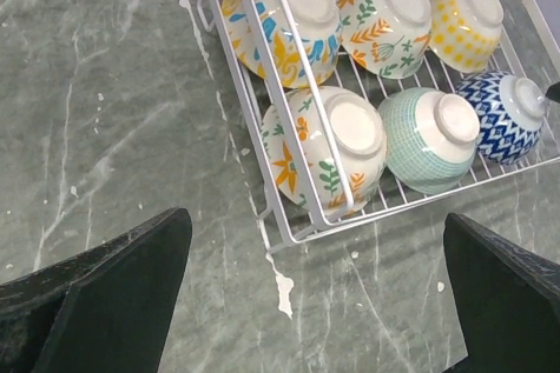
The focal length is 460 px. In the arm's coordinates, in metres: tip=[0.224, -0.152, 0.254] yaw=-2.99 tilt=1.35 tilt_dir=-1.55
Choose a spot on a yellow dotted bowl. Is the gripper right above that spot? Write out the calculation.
Yellow dotted bowl: pixel (466, 11)
Where the gripper would land: (165, 308)
Error right in the picture ≈ 0.260 m
Error up in the picture ≈ 0.330 m
Picture right, in the arm's axes = (cos(yaw), sin(yaw)) = (cos(-2.99), sin(-2.99)) = (-0.989, -0.151)
Picture up, in the arm's axes = (-sin(yaw), cos(yaw)) = (0.151, -0.989)
Move = error right × picture right + error up × picture up = 0.260 × (-0.989, -0.151) + 0.330 × (0.151, -0.989) = (-0.207, -0.366) m
New position = tip + move = (0.224, -0.152) + (-0.207, -0.366) = (0.017, -0.518) m
Distance to move = √((-0.207)² + (-0.366)²) = 0.420 m
Lined up (within 0.02 m)? 0.420 ≥ 0.02, so no
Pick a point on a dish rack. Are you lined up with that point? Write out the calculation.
Dish rack: pixel (314, 228)
Where the gripper would land: (165, 308)
Error right in the picture ≈ 0.076 m
Error up in the picture ≈ 0.050 m
Picture right, in the arm's axes = (cos(yaw), sin(yaw)) = (cos(-2.99), sin(-2.99)) = (-0.989, -0.151)
Picture up, in the arm's axes = (-sin(yaw), cos(yaw)) = (0.151, -0.989)
Move = error right × picture right + error up × picture up = 0.076 × (-0.989, -0.151) + 0.050 × (0.151, -0.989) = (-0.068, -0.061) m
New position = tip + move = (0.224, -0.152) + (-0.068, -0.061) = (0.156, -0.213) m
Distance to move = √((-0.068)² + (-0.061)²) = 0.091 m
Lined up (within 0.02 m)? 0.091 ≥ 0.02, so no
